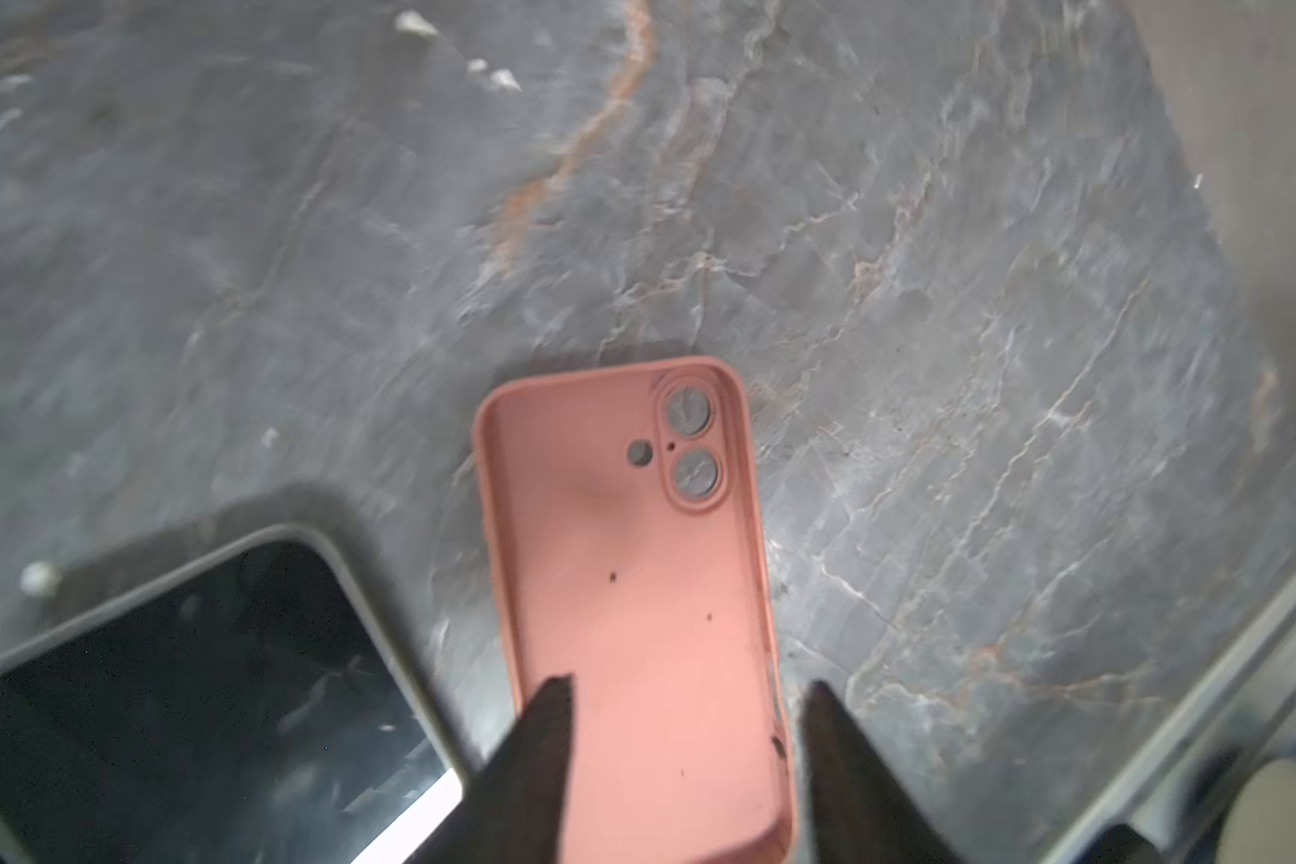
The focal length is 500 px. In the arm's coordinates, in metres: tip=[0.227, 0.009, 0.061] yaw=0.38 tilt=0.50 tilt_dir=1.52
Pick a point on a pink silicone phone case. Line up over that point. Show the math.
Pink silicone phone case: at (631, 575)
Spot straight below the gripper: (640, 593)
Gap right in the picture ≈ -0.002 m
Gap up in the picture ≈ 0.005 m
Picture right, in the arm's axes = (cos(yaw), sin(yaw)) = (cos(0.38), sin(0.38)) = (0.929, 0.371)
Picture up, in the arm's axes = (-sin(yaw), cos(yaw)) = (-0.371, 0.929)
Move = gap right · picture right + gap up · picture up = -0.002 · (0.929, 0.371) + 0.005 · (-0.371, 0.929) = (-0.004, 0.004) m
Goal = tip + move = (0.227, 0.009) + (-0.004, 0.004) = (0.223, 0.013) m
Distance to move = √((-0.004)² + 0.004²) = 0.006 m
Lined up before the move (within 0.02 m)? 0.006 < 0.02, so yes
